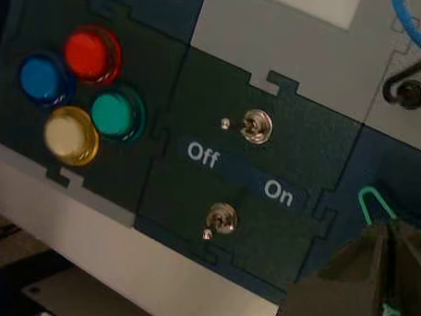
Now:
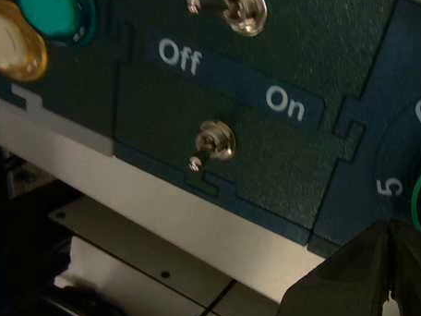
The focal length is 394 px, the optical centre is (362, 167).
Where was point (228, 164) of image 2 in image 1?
[228, 238]
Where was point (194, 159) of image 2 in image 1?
[207, 231]
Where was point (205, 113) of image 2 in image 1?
[216, 197]
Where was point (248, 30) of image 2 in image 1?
[257, 140]
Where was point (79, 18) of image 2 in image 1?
[132, 124]
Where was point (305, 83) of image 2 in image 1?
[294, 179]
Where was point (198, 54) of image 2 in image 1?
[217, 153]
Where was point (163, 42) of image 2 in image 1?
[192, 144]
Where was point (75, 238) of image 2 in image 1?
[44, 315]
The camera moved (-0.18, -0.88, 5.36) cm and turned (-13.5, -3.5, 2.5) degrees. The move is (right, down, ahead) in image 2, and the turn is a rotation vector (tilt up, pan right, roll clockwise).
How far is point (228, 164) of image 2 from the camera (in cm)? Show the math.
In image 1: (228, 238)
Lens distortion: small
Without the rotation = (228, 238) rotated by (13.5, 3.5, -2.5) degrees = (257, 149)
Parallax in x = 257 - 228 = 29 px
Pixels from centre = 257 - 362 = -105 px
Depth = (focal length · move right - pixels from centre · move ahead) / parallax = (394 · (-0.18) - (-105) · 5.36) / 29 = (-70.92 - (-562.8)) / 29 = 491.88 / 29 = 17.0 cm
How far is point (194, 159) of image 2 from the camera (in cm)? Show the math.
In image 1: (207, 231)
Lens distortion: small
Without the rotation = (207, 231) rotated by (13.5, 3.5, -2.5) degrees = (237, 143)
Parallax in x = 237 - 194 = 43 px
Pixels from centre = 237 - 362 = -125 px
Depth = (focal length · move right - pixels from centre · move ahead) / parallax = (394 · (-0.18) - (-125) · 5.36) / 43 = (-70.92 - (-670)) / 43 = 599.08 / 43 = 13.9 cm
